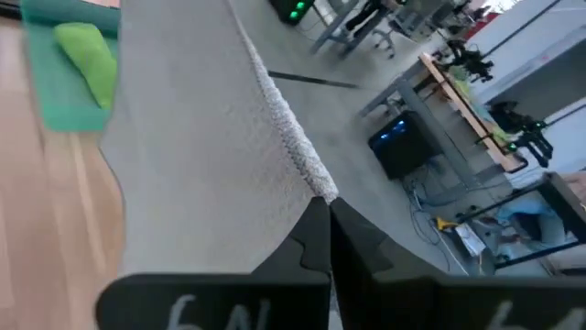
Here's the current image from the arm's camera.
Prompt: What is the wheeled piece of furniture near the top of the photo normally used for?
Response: It is an office chair, normally used for sitting on at a desk.

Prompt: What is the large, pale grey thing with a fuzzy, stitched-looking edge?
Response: It is a piece of cloth, likely a towel.

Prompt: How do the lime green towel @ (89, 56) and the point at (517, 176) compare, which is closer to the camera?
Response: the lime green towel @ (89, 56)

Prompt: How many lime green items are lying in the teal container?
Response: There is one lime green item in the teal container.

